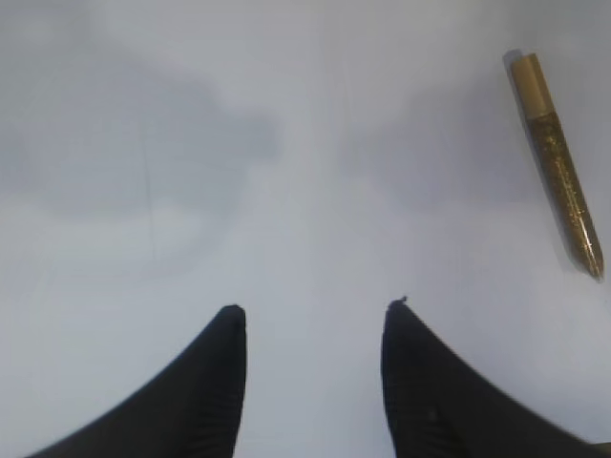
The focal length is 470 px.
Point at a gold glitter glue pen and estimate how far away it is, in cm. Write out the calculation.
Location: (555, 162)
Opposite edges: (522, 58), (593, 276)
Size in the image = sqrt((593 - 522)^2 + (276 - 58)^2) = 229 px
Real size: about 12.1 cm
Distance from the camera = focal length * real size / size in the image = 470 * 12.1 / 229 = 24.8 cm
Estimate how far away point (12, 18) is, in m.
0.21
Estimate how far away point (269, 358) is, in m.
0.24
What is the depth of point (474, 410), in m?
0.07
